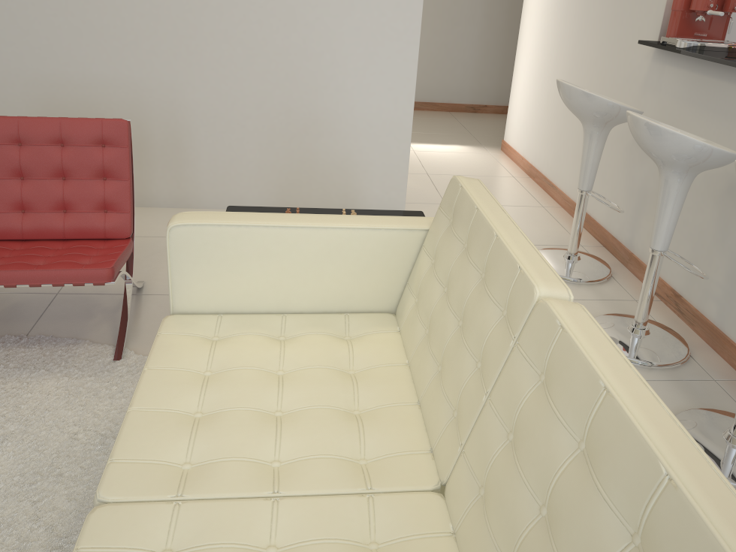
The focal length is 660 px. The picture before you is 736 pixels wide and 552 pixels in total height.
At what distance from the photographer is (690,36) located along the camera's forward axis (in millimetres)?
3194

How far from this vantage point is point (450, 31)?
280 inches

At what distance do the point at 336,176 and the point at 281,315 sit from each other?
2.19 metres

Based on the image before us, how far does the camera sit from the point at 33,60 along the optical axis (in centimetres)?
370

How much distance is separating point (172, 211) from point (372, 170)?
127cm

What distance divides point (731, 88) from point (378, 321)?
197 centimetres

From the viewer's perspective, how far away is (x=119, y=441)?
5.06ft

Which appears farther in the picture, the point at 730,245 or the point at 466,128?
the point at 466,128

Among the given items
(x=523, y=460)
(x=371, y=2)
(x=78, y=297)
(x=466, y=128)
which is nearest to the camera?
(x=523, y=460)

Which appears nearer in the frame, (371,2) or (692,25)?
(692,25)

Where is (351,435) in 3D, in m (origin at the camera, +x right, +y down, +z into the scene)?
(-0.04, 0.38, 1.60)

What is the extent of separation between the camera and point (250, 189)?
4.14m

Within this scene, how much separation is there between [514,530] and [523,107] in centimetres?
481

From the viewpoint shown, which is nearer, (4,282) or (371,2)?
(4,282)

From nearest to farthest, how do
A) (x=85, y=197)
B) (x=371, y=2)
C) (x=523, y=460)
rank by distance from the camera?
1. (x=523, y=460)
2. (x=85, y=197)
3. (x=371, y=2)

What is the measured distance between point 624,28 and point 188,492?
11.6 feet

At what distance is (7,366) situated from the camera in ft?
8.24

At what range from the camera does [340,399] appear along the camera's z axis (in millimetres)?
1736

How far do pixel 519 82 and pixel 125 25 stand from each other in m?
3.28

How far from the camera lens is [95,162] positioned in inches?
109

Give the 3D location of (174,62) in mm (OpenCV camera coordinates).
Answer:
(-1114, -1228, 3773)

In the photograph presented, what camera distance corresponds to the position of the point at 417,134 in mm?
6365

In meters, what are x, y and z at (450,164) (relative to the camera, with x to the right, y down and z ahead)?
(0.68, -0.92, 5.46)
